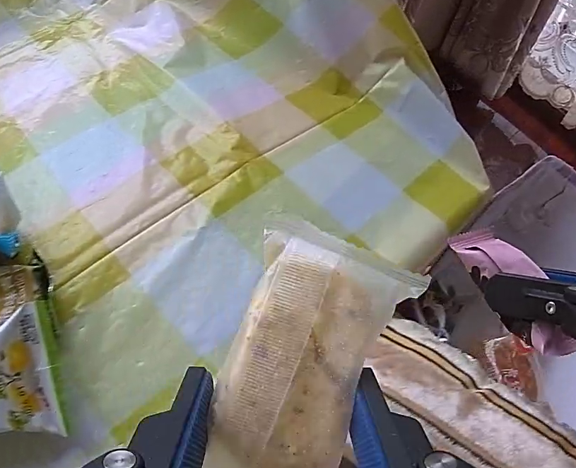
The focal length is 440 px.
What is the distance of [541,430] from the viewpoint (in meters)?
0.151

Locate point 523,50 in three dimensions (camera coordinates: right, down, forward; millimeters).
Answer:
(863, -689, 1335)

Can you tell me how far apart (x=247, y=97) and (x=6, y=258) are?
0.198 m

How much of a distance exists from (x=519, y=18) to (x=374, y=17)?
51.77 inches

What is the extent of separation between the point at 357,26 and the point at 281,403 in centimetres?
30.6

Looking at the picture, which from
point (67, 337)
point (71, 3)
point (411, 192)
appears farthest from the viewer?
point (71, 3)

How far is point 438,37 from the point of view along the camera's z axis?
5.096 feet

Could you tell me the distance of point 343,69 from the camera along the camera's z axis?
33.1 cm

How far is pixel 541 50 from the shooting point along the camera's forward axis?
1384 millimetres

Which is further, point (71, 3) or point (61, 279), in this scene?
point (71, 3)

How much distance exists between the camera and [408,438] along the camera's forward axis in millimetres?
85

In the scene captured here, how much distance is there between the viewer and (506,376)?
0.322 metres

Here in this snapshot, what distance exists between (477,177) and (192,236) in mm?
217

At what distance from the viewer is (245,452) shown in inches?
3.98

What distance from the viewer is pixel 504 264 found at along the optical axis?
190 millimetres

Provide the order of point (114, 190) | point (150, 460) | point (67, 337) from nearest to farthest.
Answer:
point (150, 460) < point (67, 337) < point (114, 190)

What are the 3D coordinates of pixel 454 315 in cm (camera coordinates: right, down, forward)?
(15.7, 7.5, 38.4)

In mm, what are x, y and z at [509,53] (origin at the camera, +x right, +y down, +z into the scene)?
(794, -663, 1331)

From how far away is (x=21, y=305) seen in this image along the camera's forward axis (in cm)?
16.7

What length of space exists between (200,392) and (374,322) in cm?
5.1

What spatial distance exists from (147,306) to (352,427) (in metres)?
0.130

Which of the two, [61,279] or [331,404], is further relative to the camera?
[61,279]

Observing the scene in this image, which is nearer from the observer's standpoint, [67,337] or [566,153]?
[67,337]
